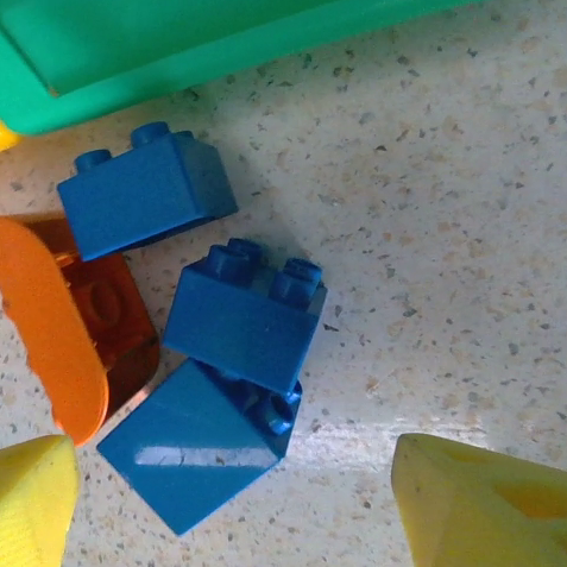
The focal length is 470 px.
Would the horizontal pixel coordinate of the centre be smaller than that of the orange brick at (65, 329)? No.
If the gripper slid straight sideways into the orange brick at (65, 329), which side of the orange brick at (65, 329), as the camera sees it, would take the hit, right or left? Right.
